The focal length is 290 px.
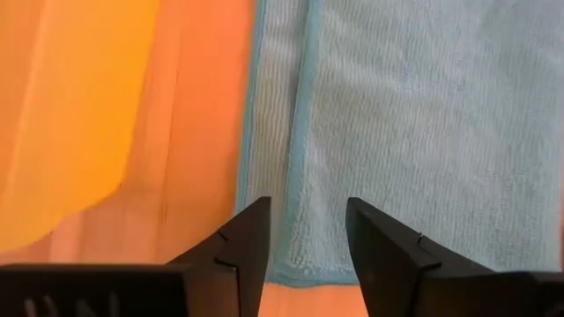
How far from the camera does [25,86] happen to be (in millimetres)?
126

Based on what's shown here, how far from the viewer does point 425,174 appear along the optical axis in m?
0.141

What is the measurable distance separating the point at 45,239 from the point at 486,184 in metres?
0.212

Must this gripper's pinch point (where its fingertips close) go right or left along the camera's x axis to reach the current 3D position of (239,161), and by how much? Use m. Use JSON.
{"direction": "left", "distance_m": 0.032}

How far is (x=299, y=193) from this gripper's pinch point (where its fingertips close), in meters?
0.027

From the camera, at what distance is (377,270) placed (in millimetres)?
77

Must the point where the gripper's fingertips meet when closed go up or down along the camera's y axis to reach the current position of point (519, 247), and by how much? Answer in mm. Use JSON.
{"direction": "down", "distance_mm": 25}

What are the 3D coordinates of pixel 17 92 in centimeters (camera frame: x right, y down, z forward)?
(-11.9, -3.1, 12.6)

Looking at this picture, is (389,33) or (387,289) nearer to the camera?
(387,289)

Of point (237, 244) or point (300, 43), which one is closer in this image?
point (237, 244)

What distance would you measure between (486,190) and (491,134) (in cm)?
2.9

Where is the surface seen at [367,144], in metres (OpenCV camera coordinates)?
(0.041, -0.008, 0.140)

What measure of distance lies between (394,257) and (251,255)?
3.4 centimetres

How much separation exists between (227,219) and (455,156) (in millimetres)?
117

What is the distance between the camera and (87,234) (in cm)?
12.8

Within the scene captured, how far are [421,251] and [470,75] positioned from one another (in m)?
0.122

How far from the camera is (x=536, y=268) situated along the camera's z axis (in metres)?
0.142

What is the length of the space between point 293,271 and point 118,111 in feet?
0.357

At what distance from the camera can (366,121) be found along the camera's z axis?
0.461 ft

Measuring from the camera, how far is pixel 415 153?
0.142 metres

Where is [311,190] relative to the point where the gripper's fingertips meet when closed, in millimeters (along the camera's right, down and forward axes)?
(3, -5, 27)

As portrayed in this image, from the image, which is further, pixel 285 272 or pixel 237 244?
pixel 285 272

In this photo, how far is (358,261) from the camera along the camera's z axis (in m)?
0.090

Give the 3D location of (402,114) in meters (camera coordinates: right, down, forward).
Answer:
(0.059, -0.023, 0.142)

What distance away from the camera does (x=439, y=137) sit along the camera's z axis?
0.143 m
